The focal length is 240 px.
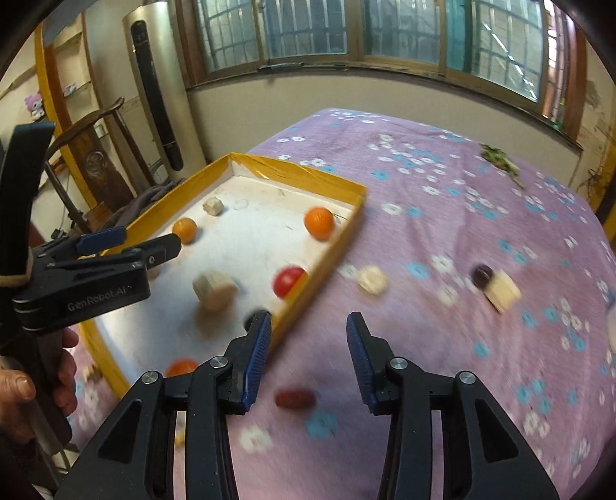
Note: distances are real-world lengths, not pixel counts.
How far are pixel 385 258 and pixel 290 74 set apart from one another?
1385 mm

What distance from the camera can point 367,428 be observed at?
13.6 centimetres

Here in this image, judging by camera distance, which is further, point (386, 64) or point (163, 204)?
point (386, 64)

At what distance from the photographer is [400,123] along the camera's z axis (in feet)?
1.646

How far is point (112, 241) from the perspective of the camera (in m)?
0.166

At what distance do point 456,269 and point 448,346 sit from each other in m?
0.081

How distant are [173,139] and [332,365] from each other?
185.8 centimetres

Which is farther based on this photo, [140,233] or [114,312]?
[140,233]

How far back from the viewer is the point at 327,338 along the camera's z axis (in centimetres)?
18.8

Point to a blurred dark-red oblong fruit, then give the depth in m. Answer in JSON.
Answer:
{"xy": [295, 399], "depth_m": 0.146}

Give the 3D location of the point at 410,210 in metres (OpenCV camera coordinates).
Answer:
(0.133, -0.059, 0.278)

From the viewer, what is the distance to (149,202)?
0.721m

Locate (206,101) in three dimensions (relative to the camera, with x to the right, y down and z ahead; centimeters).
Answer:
(-78.7, -122.5, 144.7)

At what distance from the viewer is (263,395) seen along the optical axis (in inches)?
6.24

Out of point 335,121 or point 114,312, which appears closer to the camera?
point 114,312

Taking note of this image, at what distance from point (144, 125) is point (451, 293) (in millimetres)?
2081

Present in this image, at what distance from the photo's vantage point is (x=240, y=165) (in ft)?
1.114

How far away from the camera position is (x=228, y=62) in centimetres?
134.3
